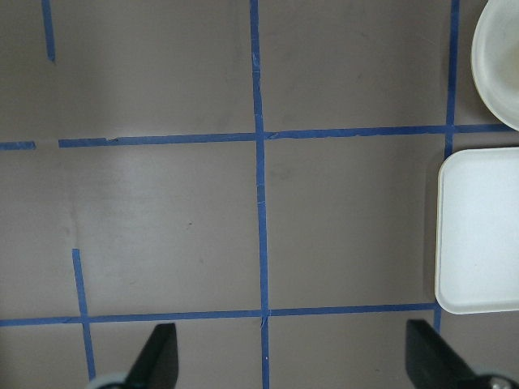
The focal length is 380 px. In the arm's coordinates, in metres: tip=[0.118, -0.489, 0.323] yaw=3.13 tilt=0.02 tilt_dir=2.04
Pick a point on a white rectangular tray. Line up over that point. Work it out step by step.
White rectangular tray: pixel (478, 235)
Going straight down, the gripper lands at: (269, 206)
Offset right in the image ≈ 0.276 m
Offset up in the image ≈ -0.044 m
Image right, in the arm's axes = (cos(yaw), sin(yaw)) = (cos(3.13), sin(3.13)) = (-1.000, 0.012)
Image up, in the arm's axes = (-sin(yaw), cos(yaw)) = (-0.012, -1.000)
Move = offset right × image right + offset up × image up = 0.276 × (-1.000, 0.012) + (-0.044) × (-0.012, -1.000) = (-0.275, 0.047) m
Target = tip + move = (0.118, -0.489) + (-0.275, 0.047) = (-0.157, -0.442) m
Distance to move = √((-0.275)² + 0.047²) = 0.279 m
Lined up already (within 0.02 m)? 0.279 ≥ 0.02, so no
